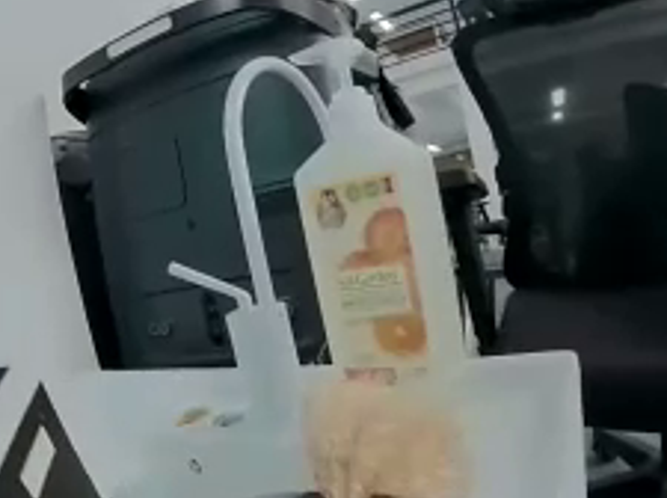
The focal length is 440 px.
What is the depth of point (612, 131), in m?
0.750
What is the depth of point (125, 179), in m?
0.718
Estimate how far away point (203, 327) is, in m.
0.704
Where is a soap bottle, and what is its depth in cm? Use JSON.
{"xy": [366, 188], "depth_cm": 30.1}
